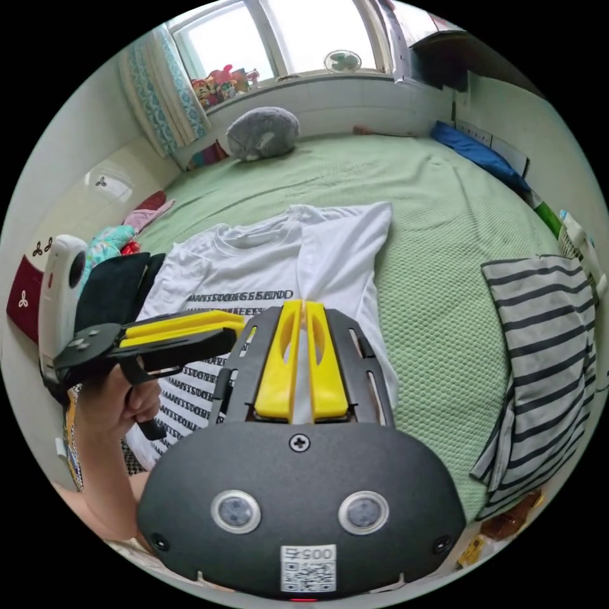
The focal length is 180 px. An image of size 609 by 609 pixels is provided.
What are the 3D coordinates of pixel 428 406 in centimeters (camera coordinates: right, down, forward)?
(13.7, 11.1, 15.3)

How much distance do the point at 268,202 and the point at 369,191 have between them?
27.3cm

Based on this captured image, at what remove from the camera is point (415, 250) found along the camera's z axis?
0.817 ft

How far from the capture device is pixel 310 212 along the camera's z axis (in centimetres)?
33.7

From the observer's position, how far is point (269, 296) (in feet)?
0.891

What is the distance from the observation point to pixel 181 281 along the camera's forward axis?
34.2 cm

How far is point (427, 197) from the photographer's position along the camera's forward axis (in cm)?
32.4

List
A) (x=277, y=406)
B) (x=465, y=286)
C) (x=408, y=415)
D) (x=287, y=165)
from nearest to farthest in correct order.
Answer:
(x=277, y=406) → (x=408, y=415) → (x=465, y=286) → (x=287, y=165)

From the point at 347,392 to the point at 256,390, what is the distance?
36 mm

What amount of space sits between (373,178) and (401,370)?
1.685 feet

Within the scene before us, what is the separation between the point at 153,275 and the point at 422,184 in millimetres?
787

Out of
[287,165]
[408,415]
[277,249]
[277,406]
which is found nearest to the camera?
[277,406]

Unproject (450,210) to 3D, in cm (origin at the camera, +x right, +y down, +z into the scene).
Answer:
(32.2, -21.9, 28.5)

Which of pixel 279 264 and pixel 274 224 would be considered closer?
pixel 279 264

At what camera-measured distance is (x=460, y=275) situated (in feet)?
0.688

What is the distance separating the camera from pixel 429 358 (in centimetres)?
17.7

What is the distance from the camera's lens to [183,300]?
0.317m

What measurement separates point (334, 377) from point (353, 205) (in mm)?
379

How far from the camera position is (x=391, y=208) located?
285 mm

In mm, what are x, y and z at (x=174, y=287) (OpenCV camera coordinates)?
(-302, -47, 336)

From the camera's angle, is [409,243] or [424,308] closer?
[424,308]

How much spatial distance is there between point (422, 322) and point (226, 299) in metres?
0.307

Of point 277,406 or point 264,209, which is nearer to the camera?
point 277,406
